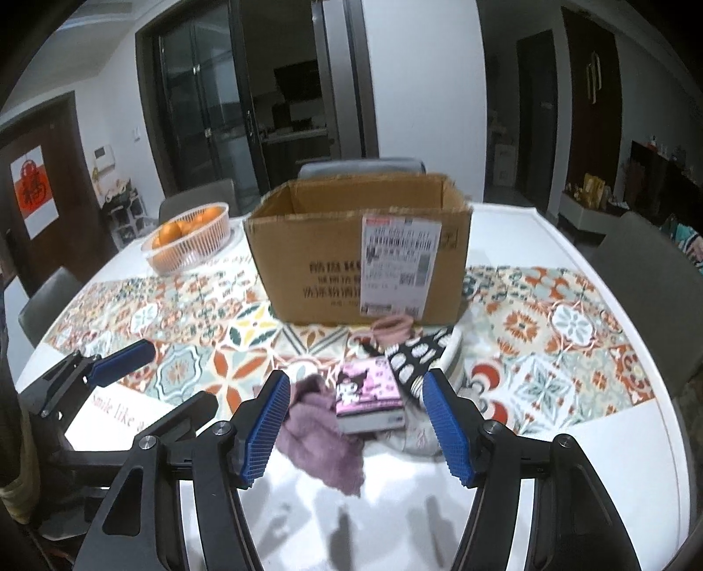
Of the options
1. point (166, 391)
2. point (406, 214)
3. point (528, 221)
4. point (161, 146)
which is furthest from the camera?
point (161, 146)

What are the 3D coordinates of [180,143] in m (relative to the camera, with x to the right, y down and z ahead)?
(-1.253, -1.142, 1.392)

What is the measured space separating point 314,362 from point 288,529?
0.187m

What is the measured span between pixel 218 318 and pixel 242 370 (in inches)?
4.91

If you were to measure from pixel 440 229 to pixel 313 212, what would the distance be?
0.221 metres

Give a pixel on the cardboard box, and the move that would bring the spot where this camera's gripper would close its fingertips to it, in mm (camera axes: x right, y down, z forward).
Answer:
[356, 259], offset (0, -79, 142)

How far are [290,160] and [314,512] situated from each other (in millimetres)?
3621

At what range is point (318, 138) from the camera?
2866 mm

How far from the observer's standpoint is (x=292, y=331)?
346 millimetres

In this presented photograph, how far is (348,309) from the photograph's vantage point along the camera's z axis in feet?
1.047

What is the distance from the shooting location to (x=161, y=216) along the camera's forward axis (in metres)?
0.766

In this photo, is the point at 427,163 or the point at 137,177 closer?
the point at 427,163

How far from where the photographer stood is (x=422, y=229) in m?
0.239

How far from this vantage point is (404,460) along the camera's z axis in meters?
0.206

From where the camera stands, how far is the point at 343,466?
0.201 metres

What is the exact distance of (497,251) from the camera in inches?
17.49

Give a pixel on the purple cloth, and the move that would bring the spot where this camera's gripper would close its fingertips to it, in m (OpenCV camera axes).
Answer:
(320,444), offset (-0.032, 0.087, 0.084)

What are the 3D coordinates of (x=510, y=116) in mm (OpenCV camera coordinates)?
(1961, -2350, 2397)

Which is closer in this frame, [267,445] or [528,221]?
[267,445]

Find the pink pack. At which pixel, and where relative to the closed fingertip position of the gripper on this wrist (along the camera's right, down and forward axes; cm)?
(369,393), offset (1.0, 3.6, 7.9)
